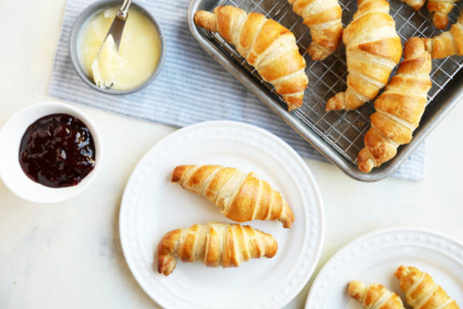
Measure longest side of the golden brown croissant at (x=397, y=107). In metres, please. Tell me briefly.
The estimate for the length of the golden brown croissant at (x=397, y=107) is 0.139 m.
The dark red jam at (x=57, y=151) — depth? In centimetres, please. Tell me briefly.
The dark red jam at (x=57, y=151) lies at roughly 53.9 cm from the camera.
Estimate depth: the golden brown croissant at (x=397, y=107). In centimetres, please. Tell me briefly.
The depth of the golden brown croissant at (x=397, y=107) is 54.5 cm.
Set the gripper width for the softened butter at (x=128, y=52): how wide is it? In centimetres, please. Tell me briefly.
The softened butter at (x=128, y=52) is roughly 8.2 cm across.
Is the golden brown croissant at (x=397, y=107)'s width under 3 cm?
no
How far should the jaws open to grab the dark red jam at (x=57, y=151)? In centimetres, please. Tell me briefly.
To fit around the dark red jam at (x=57, y=151), the fingers should spread 7.4 cm.
